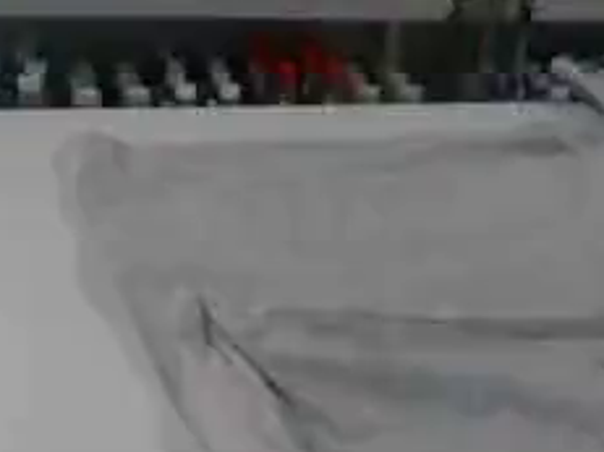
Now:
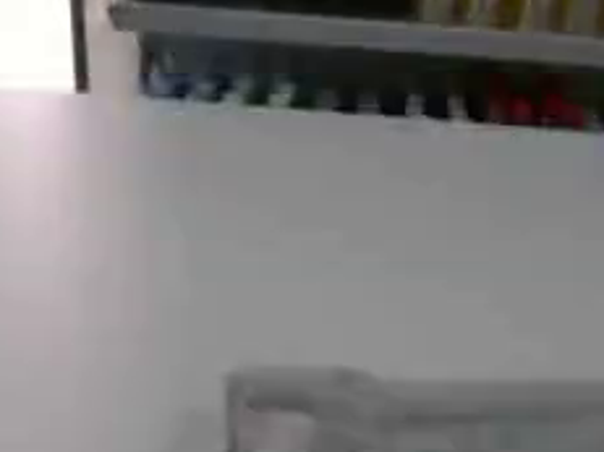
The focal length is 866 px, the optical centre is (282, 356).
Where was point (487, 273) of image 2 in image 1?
[328, 288]
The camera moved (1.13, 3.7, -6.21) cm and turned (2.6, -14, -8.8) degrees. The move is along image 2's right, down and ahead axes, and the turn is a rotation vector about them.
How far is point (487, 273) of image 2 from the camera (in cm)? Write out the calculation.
Match in image 1: (328, 288)
Lens distortion: small
Without the rotation = (328, 288) rotated by (-2.6, 14, 8.8) degrees = (554, 350)
Shift in y = 350 - 273 = 77 px
Pixels from centre = 350 - 356 = -6 px
Depth = (focal length * move down - pixels from centre * move ahead) / shift = (866 * 3.7 - (-6) * (-6.21)) / 77 = (3204.2 - 37.26) / 77 = 3166.94 / 77 = 41.1 cm
